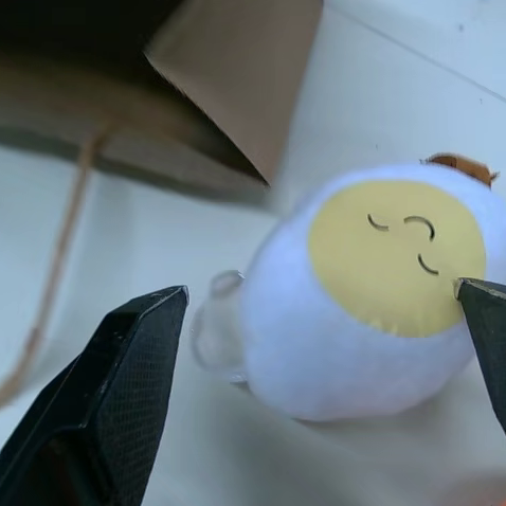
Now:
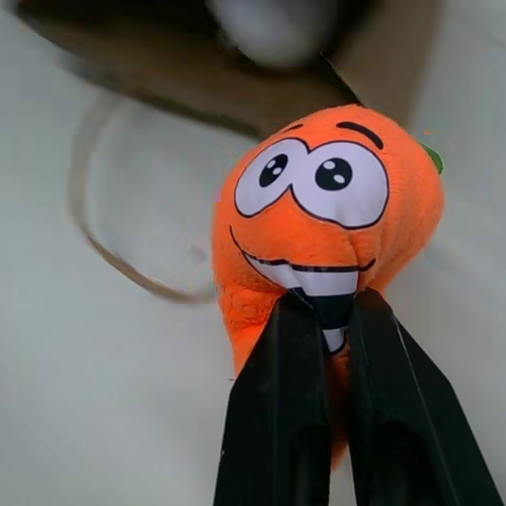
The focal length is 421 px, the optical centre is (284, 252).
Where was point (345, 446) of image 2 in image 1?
on the gripper
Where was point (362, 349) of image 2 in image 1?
on the gripper
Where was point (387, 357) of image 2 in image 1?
on the gripper
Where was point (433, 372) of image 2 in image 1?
on the gripper
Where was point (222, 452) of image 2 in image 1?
on the gripper
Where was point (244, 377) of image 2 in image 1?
on the gripper
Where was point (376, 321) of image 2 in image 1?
on the gripper
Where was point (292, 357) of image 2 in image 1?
on the gripper
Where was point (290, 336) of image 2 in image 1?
on the gripper
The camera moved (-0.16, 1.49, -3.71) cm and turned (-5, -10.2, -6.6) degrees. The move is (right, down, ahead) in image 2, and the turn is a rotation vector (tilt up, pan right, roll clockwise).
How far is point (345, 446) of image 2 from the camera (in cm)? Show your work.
Match in image 1: it moves with the camera, so can't triangulate
Depth ≈ 7.5 cm
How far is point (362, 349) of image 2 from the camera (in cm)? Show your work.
Match in image 1: it moves with the camera, so can't triangulate
Depth ≈ 7.0 cm
